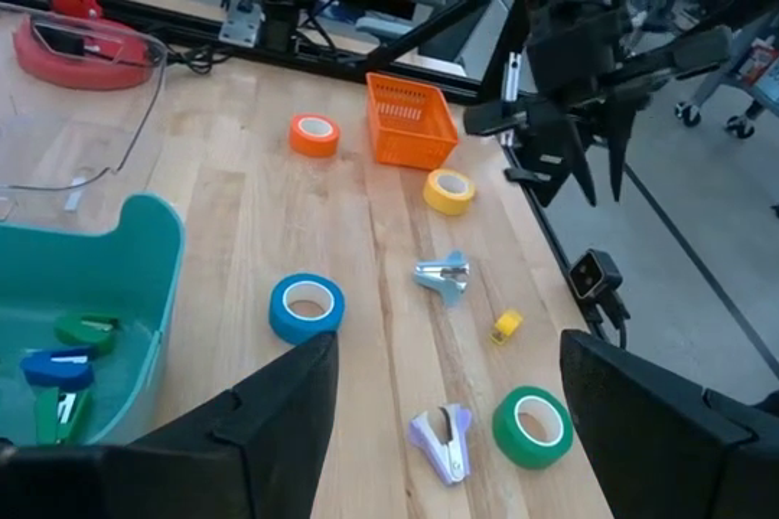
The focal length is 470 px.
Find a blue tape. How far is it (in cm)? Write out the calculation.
Pixel: (302, 287)
Opposite edges: (269, 319), (341, 292)
Size in the image = sqrt((341 - 269)^2 + (319 - 292)^2) = 77 px
Physical size ≈ 6.3 cm
Depth = focal length * physical size / size in the image = 470 * 6.3 / 77 = 38.5 cm
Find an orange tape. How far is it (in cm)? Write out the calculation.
Pixel: (315, 130)
Opposite edges: (290, 135), (338, 135)
Size in the image = 338 - 290 = 48 px
Physical size ≈ 5.7 cm
Depth = focal length * physical size / size in the image = 470 * 5.7 / 48 = 55.8 cm
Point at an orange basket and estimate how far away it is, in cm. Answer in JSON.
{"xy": [404, 134], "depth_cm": 57.3}
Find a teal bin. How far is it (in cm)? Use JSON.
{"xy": [22, 274], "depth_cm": 31.7}
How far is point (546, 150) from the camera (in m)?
0.876
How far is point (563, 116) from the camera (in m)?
0.328
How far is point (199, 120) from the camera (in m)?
0.560
